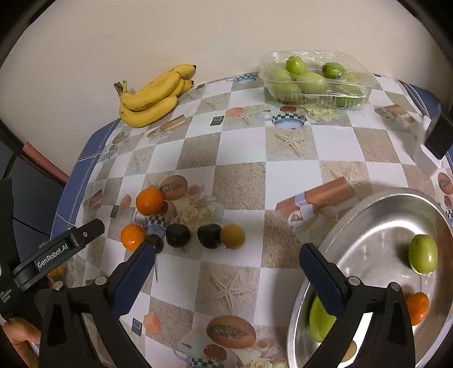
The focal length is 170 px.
With focus locked on the green fruit seen at (321, 321), does the small orange seen at (132, 235) sit in front of the focus or behind the focus? Behind the focus
Which side of the frame, left or right, holds the green fruit seen at (321, 321)? Right
Starting your eye at the small orange seen at (132, 235) in the image and moving it to the green fruit seen at (321, 321), does your gaze move left or right? Right
If the rule is 'grab the green fruit seen at (321, 321) unless it is farther from the camera than the small orange seen at (132, 235)', should the green fruit seen at (321, 321) be grabbed? Yes
